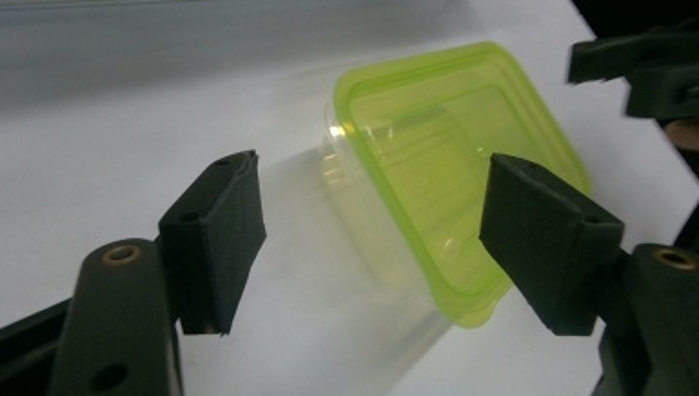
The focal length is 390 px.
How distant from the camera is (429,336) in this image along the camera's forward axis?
7.67 inches

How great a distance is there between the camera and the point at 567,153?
226 mm

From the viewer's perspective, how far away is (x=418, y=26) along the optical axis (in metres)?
0.292

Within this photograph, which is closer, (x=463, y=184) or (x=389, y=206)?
(x=389, y=206)

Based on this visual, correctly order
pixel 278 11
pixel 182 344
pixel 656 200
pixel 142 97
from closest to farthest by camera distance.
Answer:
pixel 182 344, pixel 142 97, pixel 278 11, pixel 656 200

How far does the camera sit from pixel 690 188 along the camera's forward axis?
1.452 feet

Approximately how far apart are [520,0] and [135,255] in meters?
0.450

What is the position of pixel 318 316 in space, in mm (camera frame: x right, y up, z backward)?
(-13, -51, -170)

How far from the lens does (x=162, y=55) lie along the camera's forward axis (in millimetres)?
176

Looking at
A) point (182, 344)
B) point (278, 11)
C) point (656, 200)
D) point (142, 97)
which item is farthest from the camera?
point (656, 200)

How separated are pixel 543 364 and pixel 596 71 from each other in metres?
0.176

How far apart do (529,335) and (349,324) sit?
0.121 meters

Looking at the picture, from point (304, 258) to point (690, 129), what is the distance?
0.239m

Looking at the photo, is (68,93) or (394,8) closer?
(68,93)

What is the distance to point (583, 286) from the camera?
0.258ft

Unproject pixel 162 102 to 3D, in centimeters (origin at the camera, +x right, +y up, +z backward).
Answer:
(-8.1, 4.1, -16.8)

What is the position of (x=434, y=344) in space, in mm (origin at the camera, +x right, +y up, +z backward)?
(42, -72, -195)

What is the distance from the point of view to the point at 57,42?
0.154m

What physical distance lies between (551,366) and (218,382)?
0.623 feet

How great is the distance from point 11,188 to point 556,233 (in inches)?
6.46

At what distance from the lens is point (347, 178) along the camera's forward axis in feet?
0.671

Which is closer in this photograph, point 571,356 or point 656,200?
point 571,356

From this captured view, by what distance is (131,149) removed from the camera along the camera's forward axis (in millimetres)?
154
